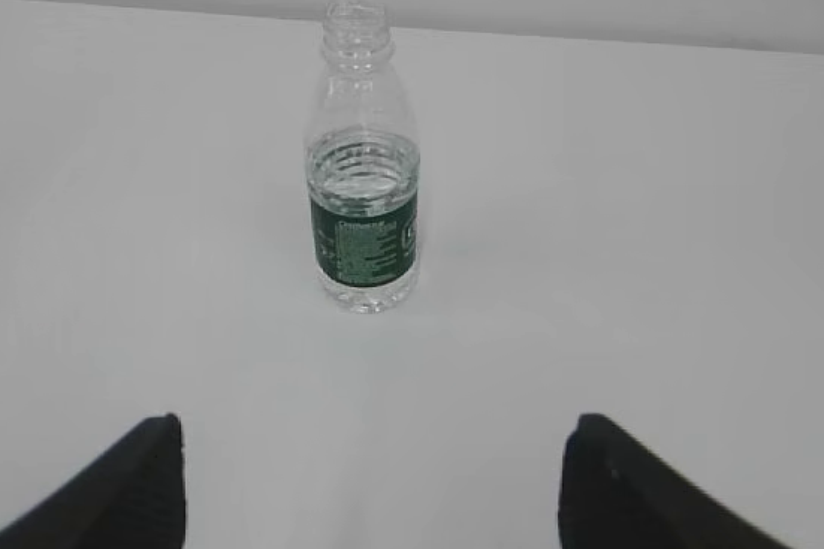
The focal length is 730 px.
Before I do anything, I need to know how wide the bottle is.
2.2 inches.
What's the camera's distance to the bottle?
13.9 inches.
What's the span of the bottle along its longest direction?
6.5 inches.
